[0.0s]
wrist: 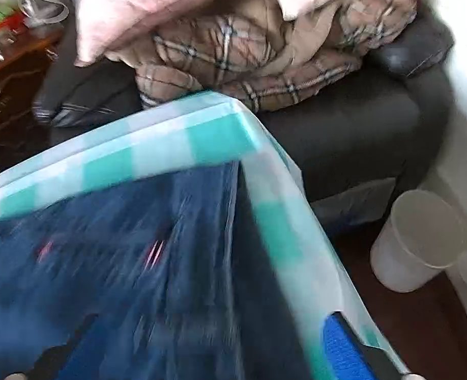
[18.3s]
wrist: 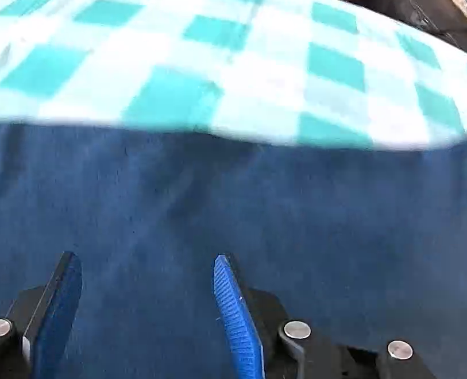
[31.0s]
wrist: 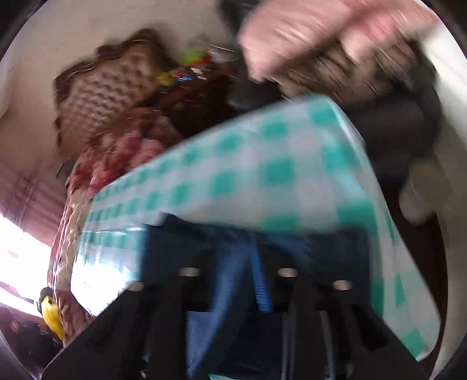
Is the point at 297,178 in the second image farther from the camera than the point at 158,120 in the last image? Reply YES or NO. NO
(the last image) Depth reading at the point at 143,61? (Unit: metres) 0.935 meters
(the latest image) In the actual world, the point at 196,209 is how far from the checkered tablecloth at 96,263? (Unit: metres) 0.498 meters
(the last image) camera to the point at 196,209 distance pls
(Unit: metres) 0.348 meters
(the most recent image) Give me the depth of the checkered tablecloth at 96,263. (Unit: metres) 0.478 meters
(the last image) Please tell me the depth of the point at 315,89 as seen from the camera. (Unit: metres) 0.455 meters
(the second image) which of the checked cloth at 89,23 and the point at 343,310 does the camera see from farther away The checked cloth at 89,23
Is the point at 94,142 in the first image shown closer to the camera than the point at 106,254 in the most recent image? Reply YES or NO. YES
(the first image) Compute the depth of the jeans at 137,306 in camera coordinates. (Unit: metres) 0.185 meters
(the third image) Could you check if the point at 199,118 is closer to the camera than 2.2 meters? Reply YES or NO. YES
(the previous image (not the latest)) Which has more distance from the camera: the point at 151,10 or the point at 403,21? The point at 403,21
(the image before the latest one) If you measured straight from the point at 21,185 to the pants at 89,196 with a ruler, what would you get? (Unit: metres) 0.039 meters
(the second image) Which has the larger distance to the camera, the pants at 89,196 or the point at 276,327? The pants at 89,196
